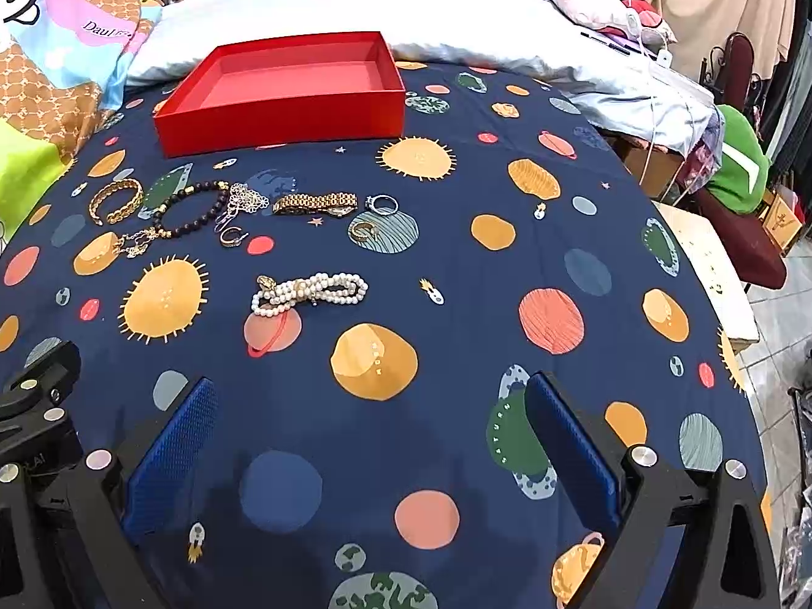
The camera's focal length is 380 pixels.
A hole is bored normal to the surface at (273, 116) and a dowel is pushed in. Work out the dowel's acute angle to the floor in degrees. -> 1°
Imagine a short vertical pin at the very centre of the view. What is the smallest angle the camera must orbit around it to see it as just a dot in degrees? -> 35°
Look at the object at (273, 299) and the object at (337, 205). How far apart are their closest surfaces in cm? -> 6.5 cm
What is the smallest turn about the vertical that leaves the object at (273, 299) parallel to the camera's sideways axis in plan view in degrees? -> 7°
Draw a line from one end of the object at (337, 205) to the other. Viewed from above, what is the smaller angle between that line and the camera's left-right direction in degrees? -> 7°
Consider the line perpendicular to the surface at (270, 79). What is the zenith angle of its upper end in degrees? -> 2°
